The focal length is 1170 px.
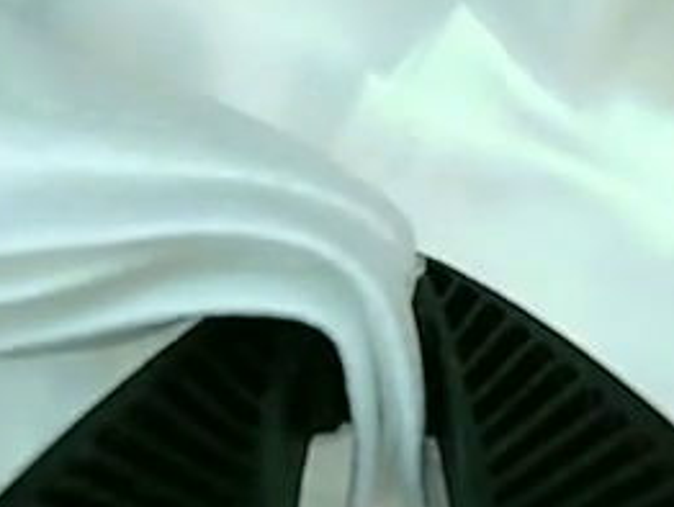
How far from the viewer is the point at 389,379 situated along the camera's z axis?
132 mm

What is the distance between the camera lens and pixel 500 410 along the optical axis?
0.366 feet

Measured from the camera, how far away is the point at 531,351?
0.392 ft

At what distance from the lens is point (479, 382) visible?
11.7 cm

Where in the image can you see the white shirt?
(533,9)
